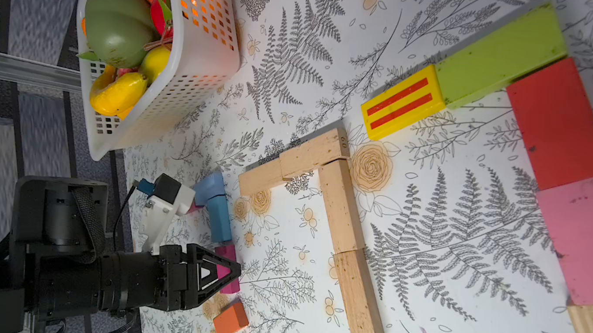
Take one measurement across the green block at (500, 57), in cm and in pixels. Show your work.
Actual size ≈ 3.2 cm
Edge pixels: (489, 34), (512, 82)
Size in the image = sqrt((512 - 489)^2 + (82 - 34)^2) = 53 px
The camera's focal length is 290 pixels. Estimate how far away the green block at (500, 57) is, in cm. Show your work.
Distance from the camera = focal length * actual size / size in the image = 290 * 3.2 / 53 = 17.5 cm
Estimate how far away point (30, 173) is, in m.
0.637
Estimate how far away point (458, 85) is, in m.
0.193
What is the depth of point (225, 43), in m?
0.341
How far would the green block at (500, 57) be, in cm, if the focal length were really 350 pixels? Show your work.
Distance from the camera = focal length * actual size / size in the image = 350 * 3.2 / 53 = 21.1 cm
